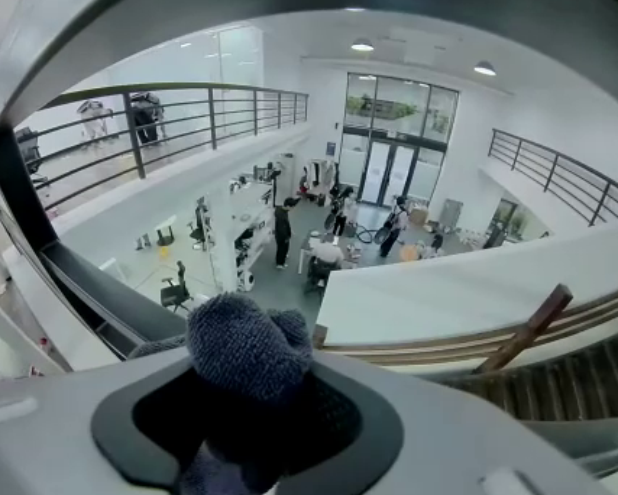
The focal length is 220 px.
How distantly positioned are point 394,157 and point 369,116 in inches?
57.37

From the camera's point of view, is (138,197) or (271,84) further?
(271,84)

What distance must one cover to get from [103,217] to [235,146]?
6.859ft

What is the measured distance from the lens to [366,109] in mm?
6011

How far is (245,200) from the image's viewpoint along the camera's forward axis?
161.50 inches

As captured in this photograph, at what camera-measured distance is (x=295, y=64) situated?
481.0 cm

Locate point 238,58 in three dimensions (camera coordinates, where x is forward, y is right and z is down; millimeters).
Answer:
(3305, -1163, -3709)

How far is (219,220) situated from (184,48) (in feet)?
13.304

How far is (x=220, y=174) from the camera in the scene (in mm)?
2504

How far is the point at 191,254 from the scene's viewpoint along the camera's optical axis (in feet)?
16.221

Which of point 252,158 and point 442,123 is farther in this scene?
point 442,123

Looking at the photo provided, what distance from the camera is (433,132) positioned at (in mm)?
6082

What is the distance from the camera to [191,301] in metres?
3.850

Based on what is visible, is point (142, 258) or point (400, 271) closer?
point (400, 271)

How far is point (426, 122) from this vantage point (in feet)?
19.561

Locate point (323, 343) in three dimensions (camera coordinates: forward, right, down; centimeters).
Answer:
(235.0, 18.8, 105.4)

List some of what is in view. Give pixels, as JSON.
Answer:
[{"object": "grey-blue knitted cloth", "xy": [242, 340]}]

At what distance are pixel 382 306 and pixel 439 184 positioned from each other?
21.093ft
